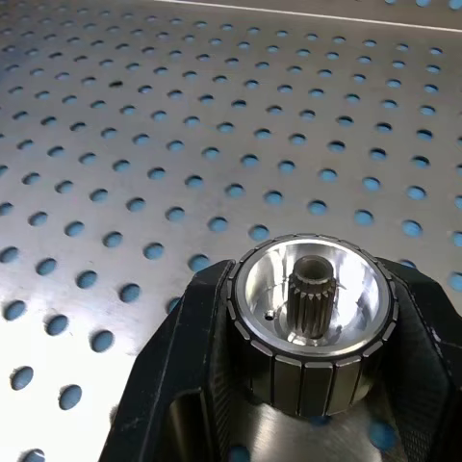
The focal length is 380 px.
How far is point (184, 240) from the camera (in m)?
0.128
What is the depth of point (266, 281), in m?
0.090
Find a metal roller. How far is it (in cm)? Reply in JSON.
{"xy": [310, 322], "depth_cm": 8.1}
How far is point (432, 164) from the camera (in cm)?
14.4
